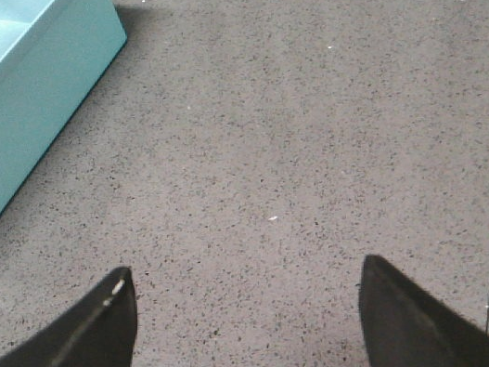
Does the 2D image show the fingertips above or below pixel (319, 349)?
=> above
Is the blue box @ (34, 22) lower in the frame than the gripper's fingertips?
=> no
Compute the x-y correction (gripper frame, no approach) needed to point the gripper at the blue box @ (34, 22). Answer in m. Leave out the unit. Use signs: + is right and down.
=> -0.186, -0.050
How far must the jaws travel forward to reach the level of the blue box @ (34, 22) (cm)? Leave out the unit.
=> 32.0
